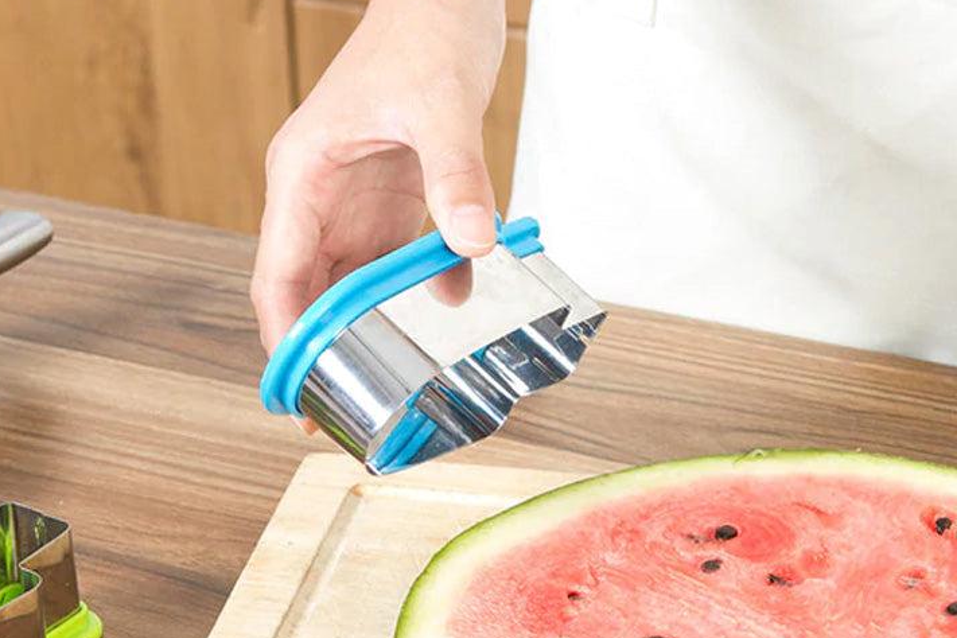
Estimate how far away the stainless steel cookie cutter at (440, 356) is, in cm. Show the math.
Edge pixels: (275, 415), (533, 220)
Real size across the line of sight ≈ 9.3 cm
Size in the image = √((533 - 275)² + (415 - 220)²) = 323 px
Focal length ≈ 2730 px
Depth = focal length · real size / size in the image = 2730 · 9.3 / 323 = 78.6 cm
